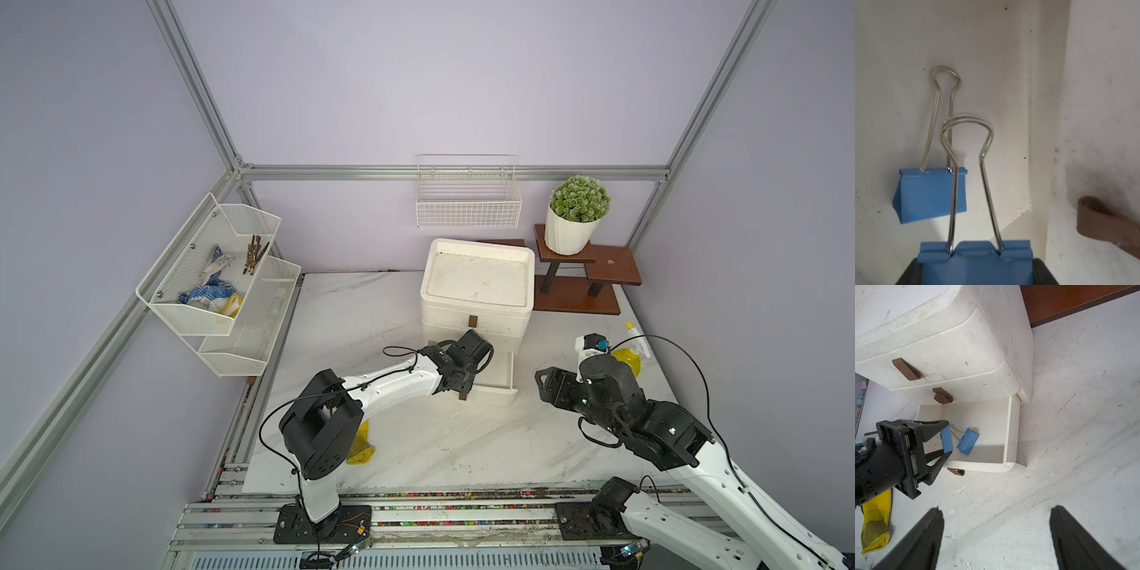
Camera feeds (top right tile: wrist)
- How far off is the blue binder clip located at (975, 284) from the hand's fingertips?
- About 0.013 m.
